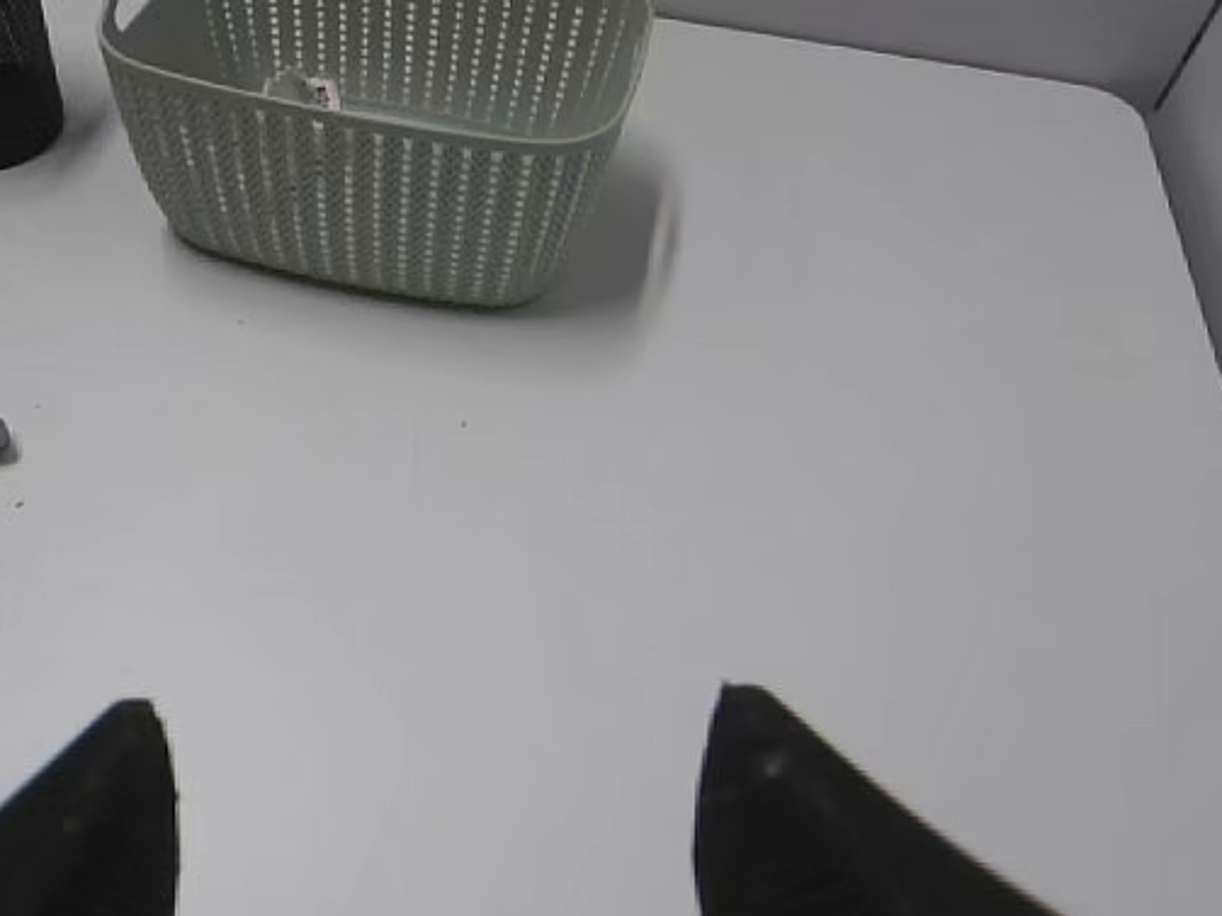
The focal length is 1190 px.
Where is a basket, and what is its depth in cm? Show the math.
Position in the image: (443, 188)
Opposite edges: (137, 153), (611, 153)
Span in pixels = 611 - 137 = 474 px
Actual span ≈ 18.7 cm
Depth = focal length × actual span / span in pixels = 1190 × 18.7 / 474 = 46.9 cm
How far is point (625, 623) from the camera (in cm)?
41.4
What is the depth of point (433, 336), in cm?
49.6
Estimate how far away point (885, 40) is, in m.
0.658
